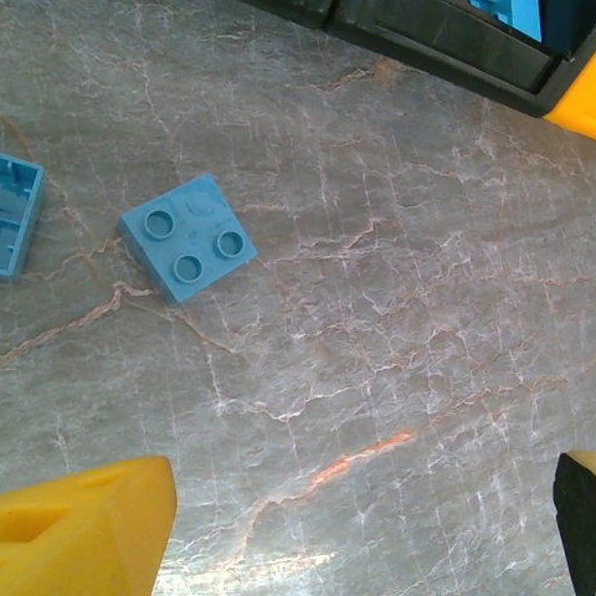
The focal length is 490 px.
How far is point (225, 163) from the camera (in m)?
0.184
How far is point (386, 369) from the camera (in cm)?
21.6
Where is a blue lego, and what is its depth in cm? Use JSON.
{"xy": [528, 19], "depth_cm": 22.4}
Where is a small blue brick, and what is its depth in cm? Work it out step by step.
Pixel: (185, 235)
Edge pixels: (143, 264), (232, 209)
Apparent size = √((232 − 143)² + (264 − 209)²) = 105 px
Physical size ≈ 3.3 cm
Distance from the camera = focal length × physical size ÷ apparent size = 490 × 3.3 ÷ 105 = 15.4 cm
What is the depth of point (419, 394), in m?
0.224
